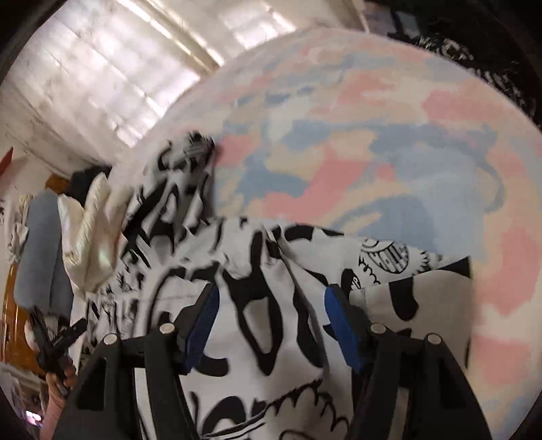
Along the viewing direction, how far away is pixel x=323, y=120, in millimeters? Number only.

238

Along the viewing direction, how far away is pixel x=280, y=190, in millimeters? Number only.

225

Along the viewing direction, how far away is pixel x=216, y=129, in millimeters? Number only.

388

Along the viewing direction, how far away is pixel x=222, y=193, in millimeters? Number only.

279

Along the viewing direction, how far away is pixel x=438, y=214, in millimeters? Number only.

123

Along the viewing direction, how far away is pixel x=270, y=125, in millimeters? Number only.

293

